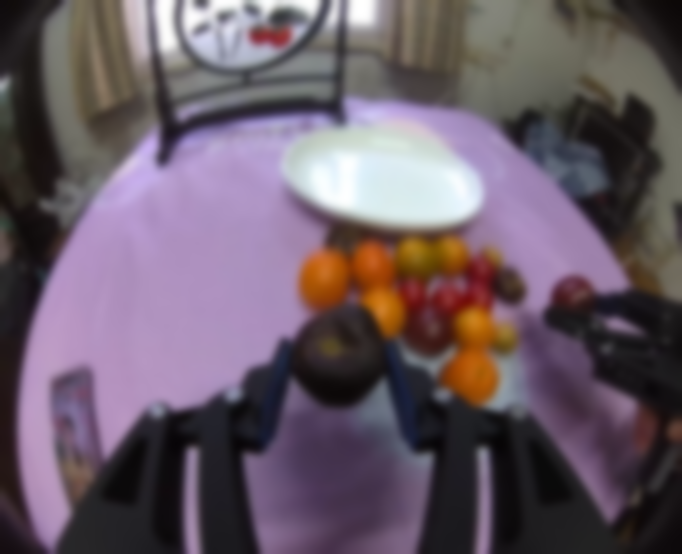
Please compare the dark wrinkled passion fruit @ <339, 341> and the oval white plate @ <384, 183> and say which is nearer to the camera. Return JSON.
{"value": "dark wrinkled passion fruit"}
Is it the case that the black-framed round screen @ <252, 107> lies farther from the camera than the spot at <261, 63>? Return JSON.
{"value": true}
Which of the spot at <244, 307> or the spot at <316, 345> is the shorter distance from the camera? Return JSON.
{"value": "spot at <316, 345>"}
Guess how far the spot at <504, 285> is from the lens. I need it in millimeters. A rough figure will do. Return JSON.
{"value_mm": 211}
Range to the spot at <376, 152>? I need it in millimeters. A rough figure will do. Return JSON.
{"value_mm": 365}
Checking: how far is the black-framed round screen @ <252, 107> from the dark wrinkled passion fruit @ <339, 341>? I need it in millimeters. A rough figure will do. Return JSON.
{"value_mm": 489}
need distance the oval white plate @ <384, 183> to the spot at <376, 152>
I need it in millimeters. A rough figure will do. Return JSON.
{"value_mm": 86}
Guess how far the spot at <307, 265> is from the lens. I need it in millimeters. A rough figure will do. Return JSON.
{"value_mm": 189}
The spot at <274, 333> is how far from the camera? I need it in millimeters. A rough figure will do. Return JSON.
{"value_mm": 196}
